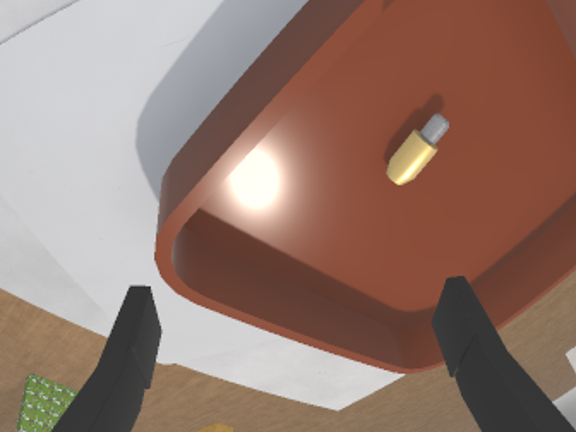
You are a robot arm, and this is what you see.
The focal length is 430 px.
Q1. How far left or right should I steer the arm to line up with the tray @ [492, 177]? Answer in a sentence.
A1. With respect to the gripper tips, the lateral displacement of the tray @ [492, 177] is 5 inches right.

Q2. For alignment with the spot at pixel [302, 333], would you move the gripper left or right? Answer in a sentence.
A2. To bring the tool in line with the spot at pixel [302, 333], nudge it right.

Q3. Depth of the tray @ [492, 177] from the viewer? Answer in a sentence.
A3. The distance from the camera to the tray @ [492, 177] is 9 inches.

Q4. How deep is the plug @ [417, 151] relative to the fingertips, in the gripper's pointing direction? Answer in a sentence.
A4. The forward distance from the fingertips along the gripper's pointing direction to the plug @ [417, 151] is 4 inches.

Q5. The spot at pixel [302, 333]: how far in front of the fingers, along the direction the hand points? Answer in a sentence.
A5. Counting only the direction the gripper points, the spot at pixel [302, 333] is ahead of the jaw tips by 3 inches.

Q6. How much more forward travel do the fingers need to be level with the spot at pixel [330, 143]? Answer in a sentence.
A6. The gripper's remaining advance to be level with the spot at pixel [330, 143] is 4 inches.

Q7. Is the plug @ [417, 151] left or right of the robot hand? Answer in a sentence.
A7. In this image, the plug @ [417, 151] sits on the gripper's right.

Q8. Is the pointing axis of your fingers within 1.7 inches of the spot at pixel [330, 143]? Answer yes or no.
A8. yes

